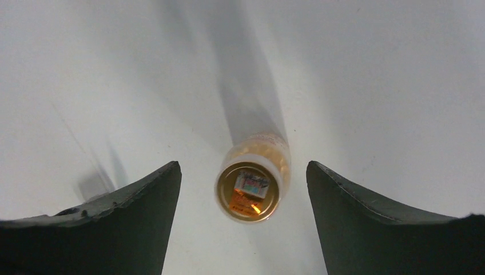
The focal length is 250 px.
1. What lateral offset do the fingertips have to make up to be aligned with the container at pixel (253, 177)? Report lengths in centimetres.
right 0.6 cm
